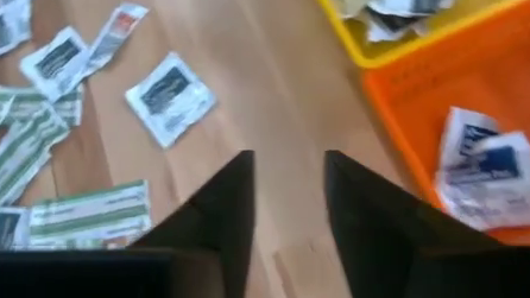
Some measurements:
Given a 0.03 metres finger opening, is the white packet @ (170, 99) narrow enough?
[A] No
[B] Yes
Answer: A
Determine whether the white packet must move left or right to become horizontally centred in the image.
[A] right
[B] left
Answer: A
